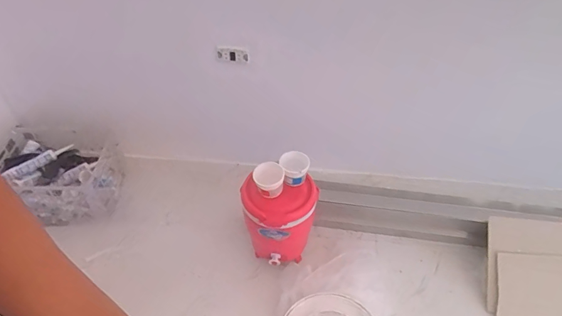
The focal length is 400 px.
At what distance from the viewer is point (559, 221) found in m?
1.29

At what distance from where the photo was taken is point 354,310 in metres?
1.26

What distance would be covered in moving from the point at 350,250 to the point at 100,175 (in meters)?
0.96

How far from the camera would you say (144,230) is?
1516mm

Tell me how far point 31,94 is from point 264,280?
44.48 inches

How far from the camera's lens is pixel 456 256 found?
1.40 meters

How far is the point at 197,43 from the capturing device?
1.44 m

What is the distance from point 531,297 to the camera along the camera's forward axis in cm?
124.2

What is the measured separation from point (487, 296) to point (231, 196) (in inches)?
37.77

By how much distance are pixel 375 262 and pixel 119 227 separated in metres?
0.95

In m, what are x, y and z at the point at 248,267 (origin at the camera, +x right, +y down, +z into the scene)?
(-0.116, 0.386, 1.405)

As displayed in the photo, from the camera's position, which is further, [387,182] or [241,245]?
[387,182]

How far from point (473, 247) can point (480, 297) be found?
0.17 metres

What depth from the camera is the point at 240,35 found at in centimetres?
132.3

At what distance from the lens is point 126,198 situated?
5.206 ft

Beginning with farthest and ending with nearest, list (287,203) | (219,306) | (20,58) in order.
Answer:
(20,58) → (219,306) → (287,203)

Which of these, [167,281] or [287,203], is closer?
[287,203]

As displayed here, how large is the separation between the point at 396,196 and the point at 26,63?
1.52 m

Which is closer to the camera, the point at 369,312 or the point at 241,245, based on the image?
the point at 369,312

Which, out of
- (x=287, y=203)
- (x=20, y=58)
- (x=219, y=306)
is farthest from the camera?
(x=20, y=58)

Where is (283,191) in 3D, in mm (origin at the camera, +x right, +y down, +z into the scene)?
(9, 103, 1208)

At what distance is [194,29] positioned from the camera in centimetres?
142.1

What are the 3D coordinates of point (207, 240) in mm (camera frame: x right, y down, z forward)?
(-274, 306, 1488)
